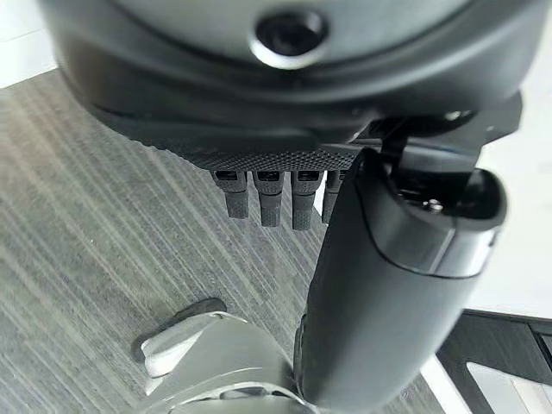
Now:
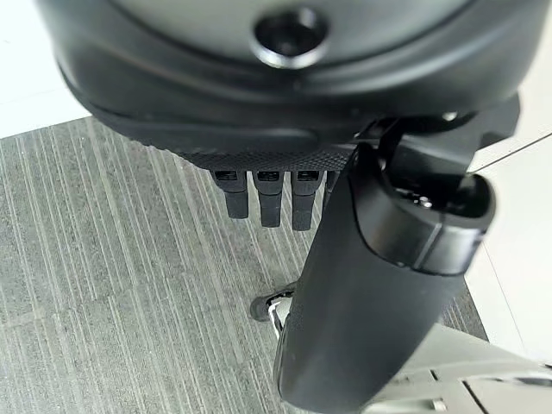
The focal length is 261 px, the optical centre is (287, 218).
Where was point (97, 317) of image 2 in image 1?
out of view
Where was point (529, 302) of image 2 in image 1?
hidden
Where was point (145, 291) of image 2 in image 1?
out of view
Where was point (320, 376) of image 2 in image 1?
moved
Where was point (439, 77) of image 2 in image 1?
on the gripper
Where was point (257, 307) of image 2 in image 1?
[137, 348]
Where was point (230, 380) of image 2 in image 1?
out of view
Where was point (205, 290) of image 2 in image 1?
[64, 351]
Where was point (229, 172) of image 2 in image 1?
on the gripper
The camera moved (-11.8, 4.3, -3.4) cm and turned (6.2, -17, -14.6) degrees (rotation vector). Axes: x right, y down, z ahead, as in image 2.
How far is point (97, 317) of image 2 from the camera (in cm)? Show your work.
Same point in image 1: out of view, so can't triangulate
Estimated depth ≈ 53.7 cm
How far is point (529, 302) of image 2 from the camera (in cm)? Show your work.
Same point in image 1: hidden, so can't triangulate
Estimated depth ≈ 50.7 cm
